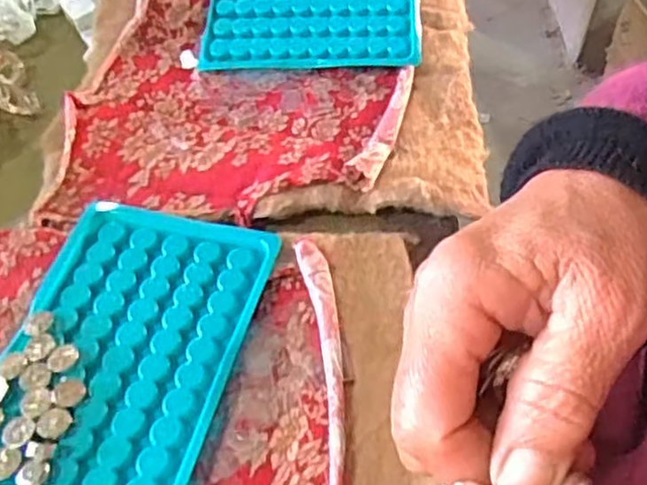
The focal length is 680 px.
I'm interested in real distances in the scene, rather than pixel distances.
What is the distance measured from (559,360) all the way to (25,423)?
199 millimetres

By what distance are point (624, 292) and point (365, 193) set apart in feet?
0.557

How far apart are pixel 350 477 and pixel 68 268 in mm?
155

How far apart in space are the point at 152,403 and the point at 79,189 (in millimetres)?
124

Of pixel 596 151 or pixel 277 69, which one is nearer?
pixel 596 151

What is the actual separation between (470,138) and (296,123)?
0.096 meters

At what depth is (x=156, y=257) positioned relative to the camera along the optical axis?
0.323 metres

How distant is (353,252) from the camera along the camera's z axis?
1.054 ft

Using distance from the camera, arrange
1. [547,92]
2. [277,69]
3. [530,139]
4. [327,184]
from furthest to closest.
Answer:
[547,92] > [277,69] > [327,184] > [530,139]

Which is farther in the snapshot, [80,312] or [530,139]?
[80,312]

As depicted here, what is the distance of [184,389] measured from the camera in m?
0.282

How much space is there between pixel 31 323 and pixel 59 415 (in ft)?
0.147

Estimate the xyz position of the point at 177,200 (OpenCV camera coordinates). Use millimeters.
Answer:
(-72, -22, 346)

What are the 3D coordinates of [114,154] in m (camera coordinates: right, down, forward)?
(-0.108, -0.047, 0.363)

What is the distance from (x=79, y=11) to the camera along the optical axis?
1.423ft

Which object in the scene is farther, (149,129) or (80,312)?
(149,129)

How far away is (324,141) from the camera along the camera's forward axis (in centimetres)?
36.3

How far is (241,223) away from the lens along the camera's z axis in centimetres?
33.6

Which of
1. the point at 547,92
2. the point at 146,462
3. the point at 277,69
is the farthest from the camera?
the point at 547,92

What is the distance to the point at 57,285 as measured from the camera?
0.311 meters

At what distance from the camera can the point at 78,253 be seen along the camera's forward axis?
1.059 feet

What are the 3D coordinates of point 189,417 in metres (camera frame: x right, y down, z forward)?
(-0.051, 0.067, 0.278)

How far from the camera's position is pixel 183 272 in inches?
12.51
